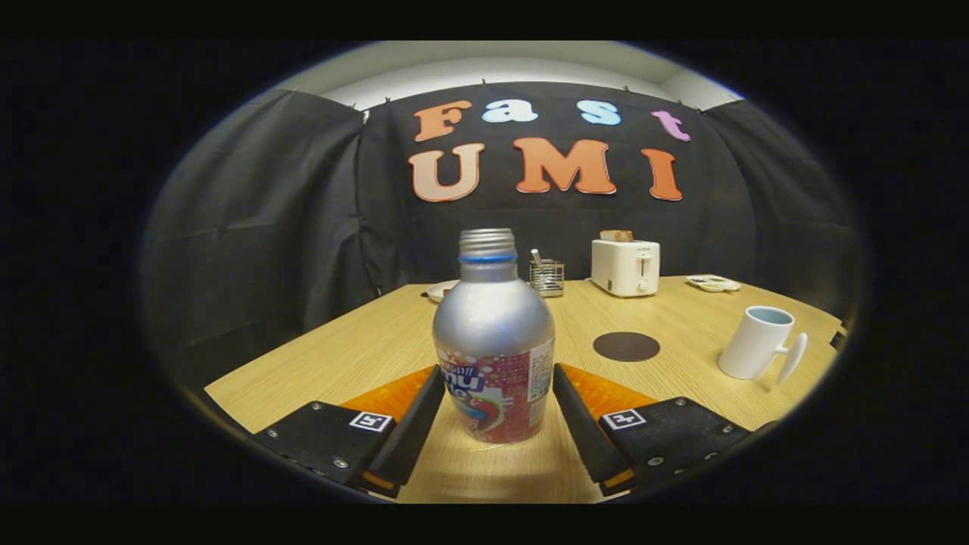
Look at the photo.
Question: Can I get the width of the bottle?
Answer: 2.6 inches

Question: Please compare the wood-grain table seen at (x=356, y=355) and the bottle and say which is nearer to the camera.
Answer: the bottle

